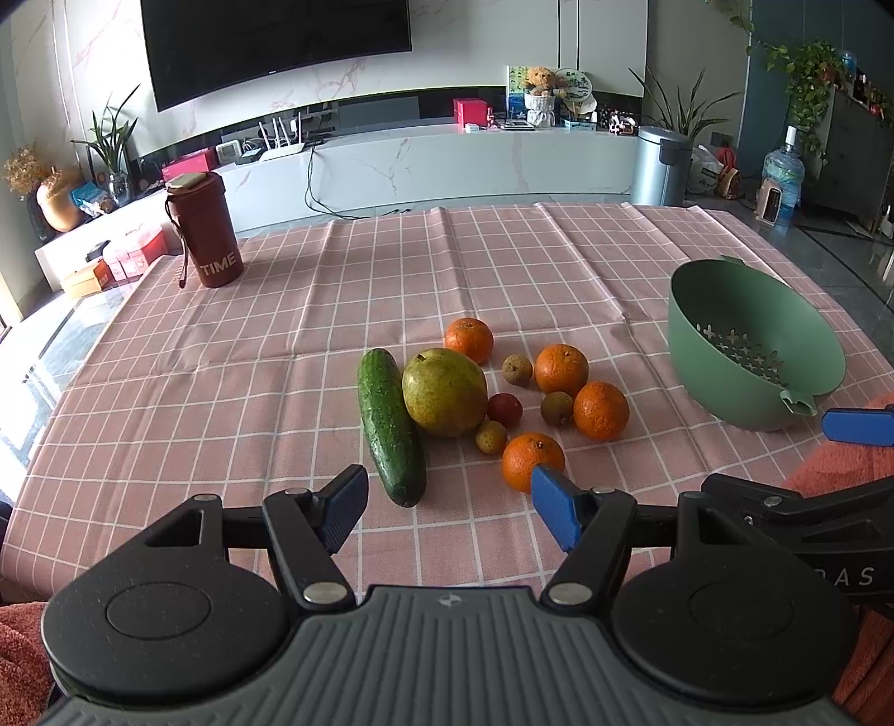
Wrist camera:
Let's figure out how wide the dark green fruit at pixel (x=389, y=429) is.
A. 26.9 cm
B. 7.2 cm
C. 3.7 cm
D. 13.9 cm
C

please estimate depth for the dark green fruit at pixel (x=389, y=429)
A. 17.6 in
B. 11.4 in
B

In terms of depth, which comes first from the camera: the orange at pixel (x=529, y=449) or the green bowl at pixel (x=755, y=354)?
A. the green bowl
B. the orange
B

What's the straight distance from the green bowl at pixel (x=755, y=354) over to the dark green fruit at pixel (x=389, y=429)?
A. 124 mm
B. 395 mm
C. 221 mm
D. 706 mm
B

